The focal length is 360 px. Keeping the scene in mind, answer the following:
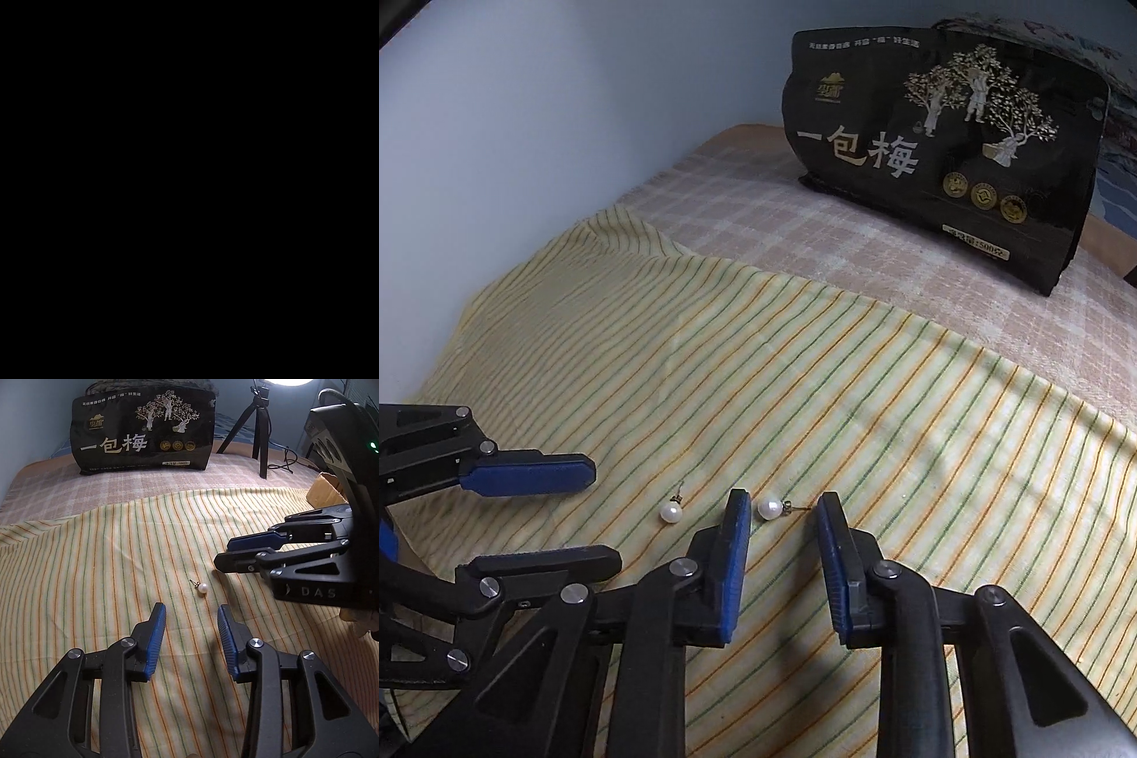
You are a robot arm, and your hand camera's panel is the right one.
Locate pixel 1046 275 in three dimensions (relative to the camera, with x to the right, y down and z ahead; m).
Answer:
(0.169, -0.066, 0.155)

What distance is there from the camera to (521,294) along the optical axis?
0.874 feet

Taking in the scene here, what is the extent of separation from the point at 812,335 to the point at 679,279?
0.320 ft

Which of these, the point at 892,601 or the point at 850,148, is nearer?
the point at 892,601

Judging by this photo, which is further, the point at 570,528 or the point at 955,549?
the point at 570,528

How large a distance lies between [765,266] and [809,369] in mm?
87

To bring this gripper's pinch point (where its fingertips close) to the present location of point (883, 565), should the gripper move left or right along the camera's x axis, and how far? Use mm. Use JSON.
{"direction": "right", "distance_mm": 22}

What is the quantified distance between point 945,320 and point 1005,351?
0.114 ft

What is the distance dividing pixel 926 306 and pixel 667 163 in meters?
0.377

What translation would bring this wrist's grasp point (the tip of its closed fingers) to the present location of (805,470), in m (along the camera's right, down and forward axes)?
(0.010, -0.012, 0.005)

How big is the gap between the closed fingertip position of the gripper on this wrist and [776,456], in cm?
2.0

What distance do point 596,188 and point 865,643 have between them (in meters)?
0.440

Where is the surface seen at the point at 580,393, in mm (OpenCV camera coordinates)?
(-97, 7, 179)

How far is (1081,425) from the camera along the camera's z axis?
0.358ft

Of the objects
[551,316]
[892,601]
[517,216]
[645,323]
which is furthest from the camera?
[517,216]

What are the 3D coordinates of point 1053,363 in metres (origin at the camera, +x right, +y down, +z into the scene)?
(0.146, -0.011, 0.134)

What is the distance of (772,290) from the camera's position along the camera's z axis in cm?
19.3

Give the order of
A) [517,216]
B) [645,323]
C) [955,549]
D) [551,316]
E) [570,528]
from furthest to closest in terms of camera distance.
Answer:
[517,216] → [551,316] → [645,323] → [570,528] → [955,549]

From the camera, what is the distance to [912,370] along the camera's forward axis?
0.481 ft

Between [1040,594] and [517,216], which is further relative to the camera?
[517,216]

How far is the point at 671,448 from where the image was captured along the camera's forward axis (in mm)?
149

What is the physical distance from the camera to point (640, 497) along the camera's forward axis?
0.451 ft

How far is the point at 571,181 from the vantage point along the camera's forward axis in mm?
309

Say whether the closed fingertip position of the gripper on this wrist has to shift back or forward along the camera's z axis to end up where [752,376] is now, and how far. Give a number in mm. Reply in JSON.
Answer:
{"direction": "forward", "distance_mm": 36}

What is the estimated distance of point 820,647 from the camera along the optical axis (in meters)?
0.092

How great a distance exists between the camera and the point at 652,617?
5.8 cm

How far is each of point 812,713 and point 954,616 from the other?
0.065 meters
